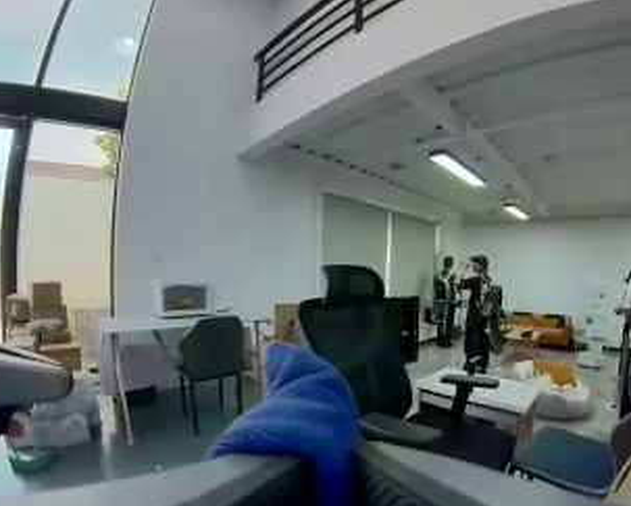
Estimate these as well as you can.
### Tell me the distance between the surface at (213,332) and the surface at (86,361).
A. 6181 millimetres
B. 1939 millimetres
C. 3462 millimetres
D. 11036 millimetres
B

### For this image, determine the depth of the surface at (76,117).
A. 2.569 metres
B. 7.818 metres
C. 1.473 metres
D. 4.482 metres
A

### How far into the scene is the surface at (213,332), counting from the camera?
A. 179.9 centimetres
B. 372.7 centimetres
A

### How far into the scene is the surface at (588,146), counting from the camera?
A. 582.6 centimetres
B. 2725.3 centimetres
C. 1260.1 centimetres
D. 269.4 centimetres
D

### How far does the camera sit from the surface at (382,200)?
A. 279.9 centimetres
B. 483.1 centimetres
B

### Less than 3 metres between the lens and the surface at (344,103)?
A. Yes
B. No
A

